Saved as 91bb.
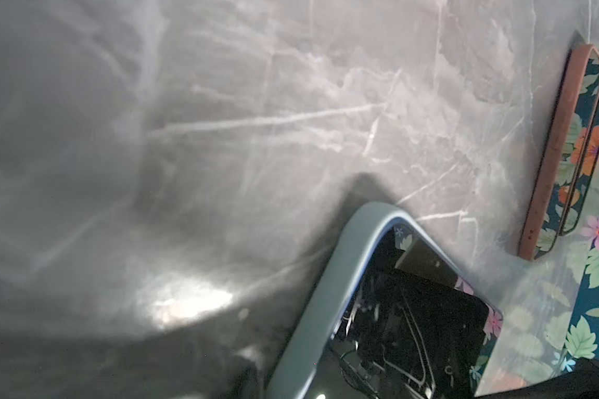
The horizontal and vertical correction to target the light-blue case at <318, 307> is 0.0 cm left and 1.5 cm up.
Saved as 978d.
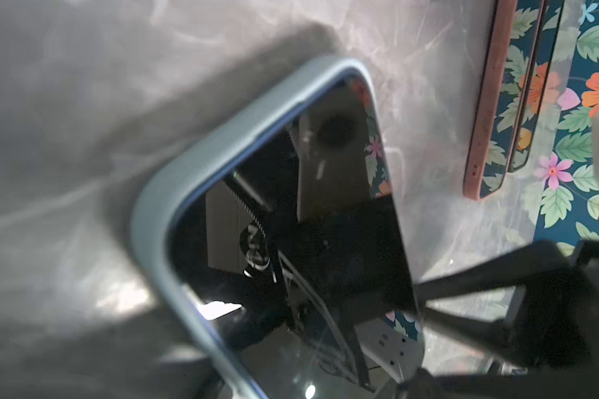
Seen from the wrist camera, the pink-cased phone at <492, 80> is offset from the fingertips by 10.8 cm right.
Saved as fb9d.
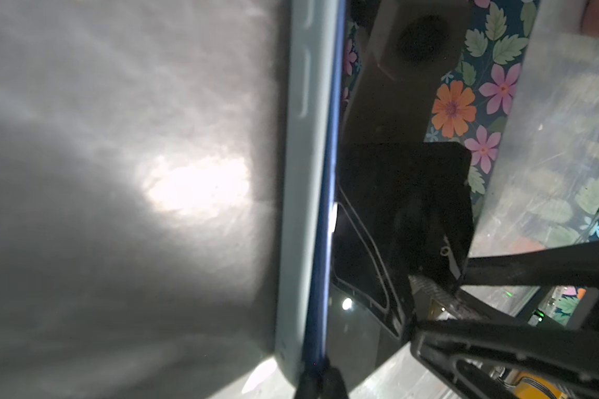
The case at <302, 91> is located 7.4 cm from the end effector's fingertips.
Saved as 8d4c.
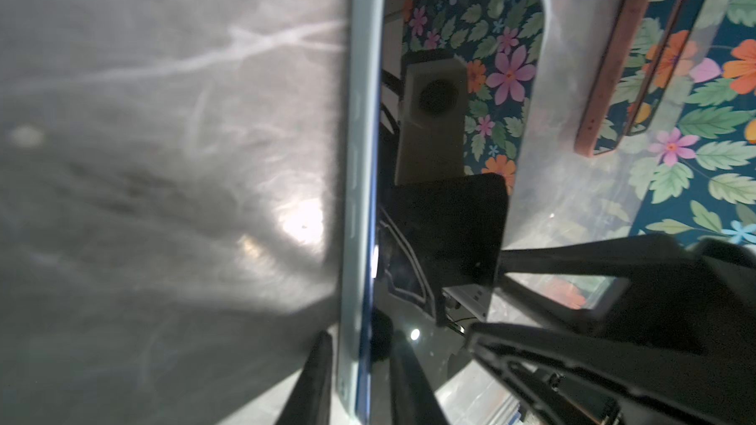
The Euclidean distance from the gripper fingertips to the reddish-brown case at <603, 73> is 20.5 cm.
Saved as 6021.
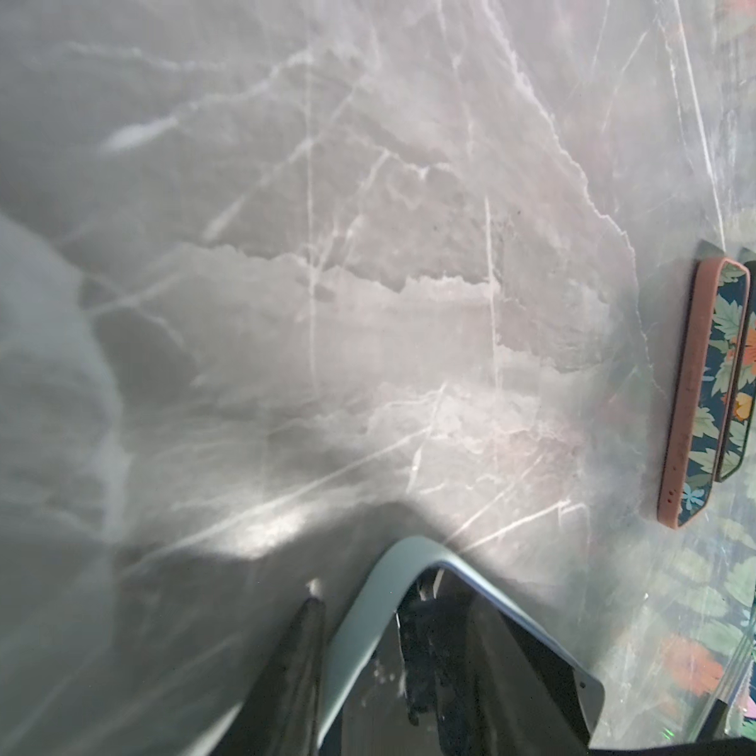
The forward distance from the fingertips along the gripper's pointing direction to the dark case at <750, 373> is 21.7 cm.
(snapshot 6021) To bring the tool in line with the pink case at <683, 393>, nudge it right.
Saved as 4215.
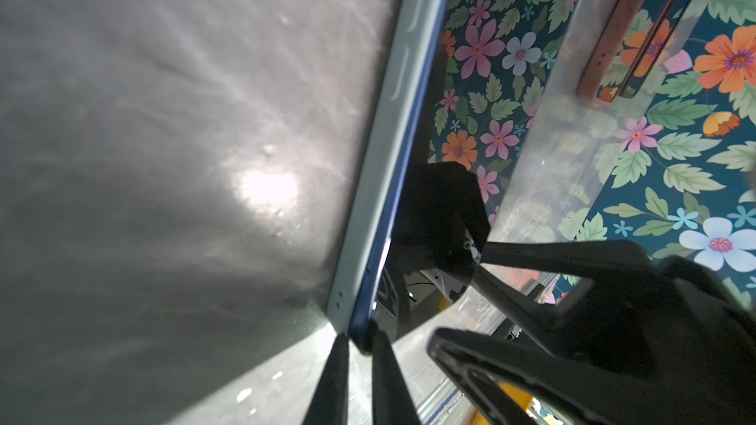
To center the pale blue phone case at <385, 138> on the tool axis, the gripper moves 0.7 cm right and 6.6 cm up.
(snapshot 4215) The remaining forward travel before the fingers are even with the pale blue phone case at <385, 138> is 1.0 cm.
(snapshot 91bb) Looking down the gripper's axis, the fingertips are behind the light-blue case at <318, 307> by 1.4 cm.
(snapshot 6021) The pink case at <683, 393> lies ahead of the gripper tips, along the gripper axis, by 14.8 cm.
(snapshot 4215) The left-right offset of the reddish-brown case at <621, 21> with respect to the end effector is 14.9 cm right.
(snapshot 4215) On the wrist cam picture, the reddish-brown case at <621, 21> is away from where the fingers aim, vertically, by 9.6 cm up.
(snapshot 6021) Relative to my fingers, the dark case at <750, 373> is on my right.
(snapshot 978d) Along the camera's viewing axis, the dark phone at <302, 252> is 9.2 cm out.
